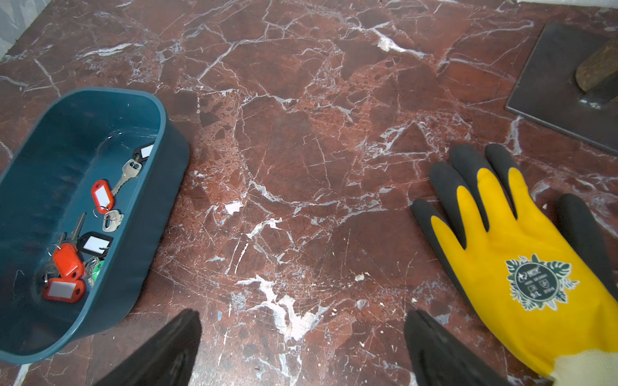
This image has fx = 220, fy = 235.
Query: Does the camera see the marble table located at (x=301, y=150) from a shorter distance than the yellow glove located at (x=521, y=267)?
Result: no
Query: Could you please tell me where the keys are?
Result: Inside the teal bin
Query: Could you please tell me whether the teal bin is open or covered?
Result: Open, with no lid
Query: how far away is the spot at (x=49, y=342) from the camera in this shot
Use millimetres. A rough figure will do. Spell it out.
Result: two hundred seventeen millimetres
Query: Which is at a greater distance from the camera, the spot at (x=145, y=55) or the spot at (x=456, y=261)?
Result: the spot at (x=145, y=55)
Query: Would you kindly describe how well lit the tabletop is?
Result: The tabletop is well lit, with its pale veins clearly visible.
